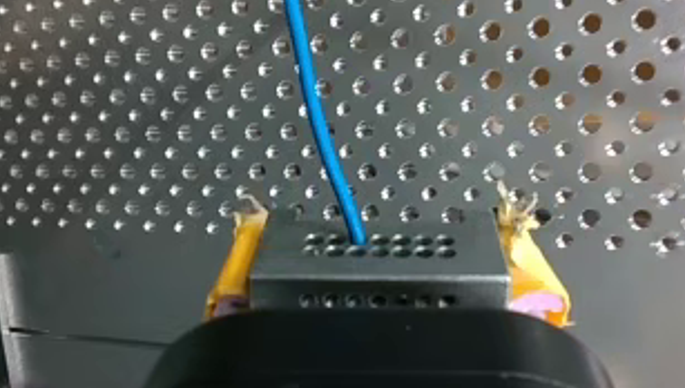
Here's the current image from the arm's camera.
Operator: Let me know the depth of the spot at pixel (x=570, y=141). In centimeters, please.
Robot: 27.6 cm.
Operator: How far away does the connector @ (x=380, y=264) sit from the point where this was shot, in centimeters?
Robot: 10.7 cm.
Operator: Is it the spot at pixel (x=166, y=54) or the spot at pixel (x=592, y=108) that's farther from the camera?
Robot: The spot at pixel (x=166, y=54).
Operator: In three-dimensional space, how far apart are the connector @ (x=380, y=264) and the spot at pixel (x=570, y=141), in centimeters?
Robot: 19.5 cm.
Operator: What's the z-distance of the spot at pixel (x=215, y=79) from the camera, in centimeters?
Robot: 33.8 cm.
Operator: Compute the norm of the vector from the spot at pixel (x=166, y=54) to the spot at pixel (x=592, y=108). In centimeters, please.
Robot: 20.9 cm.
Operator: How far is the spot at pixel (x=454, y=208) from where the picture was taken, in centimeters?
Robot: 30.2 cm.
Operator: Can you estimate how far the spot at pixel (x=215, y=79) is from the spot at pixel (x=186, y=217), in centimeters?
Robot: 7.7 cm.
